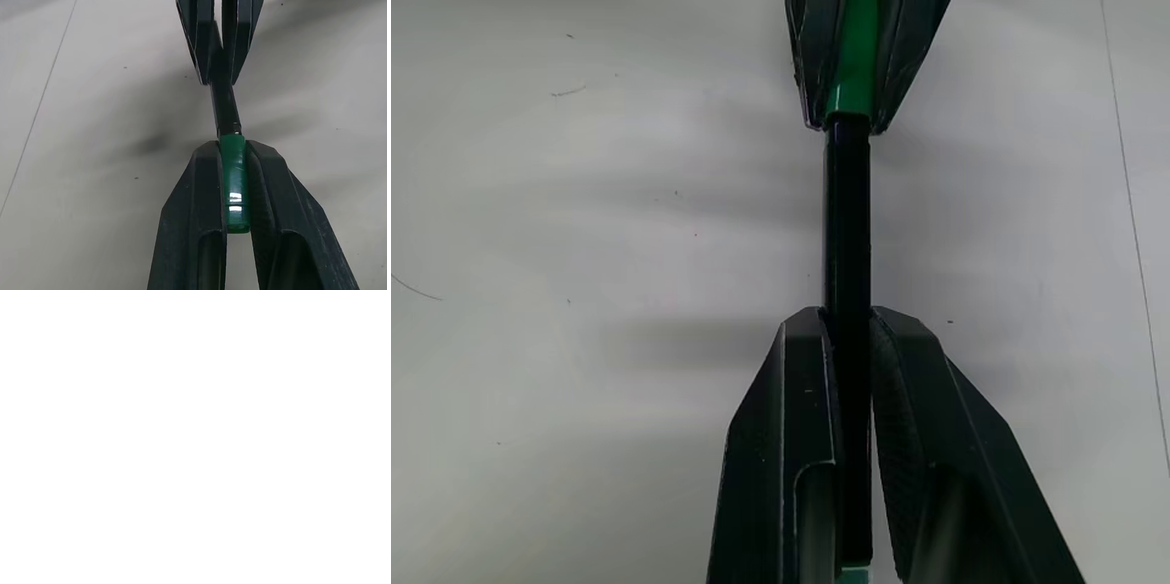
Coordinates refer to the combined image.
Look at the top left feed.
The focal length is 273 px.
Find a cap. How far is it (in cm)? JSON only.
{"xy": [233, 182], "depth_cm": 8.5}
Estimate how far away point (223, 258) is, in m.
0.063
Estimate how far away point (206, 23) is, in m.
0.112
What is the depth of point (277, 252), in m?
0.061
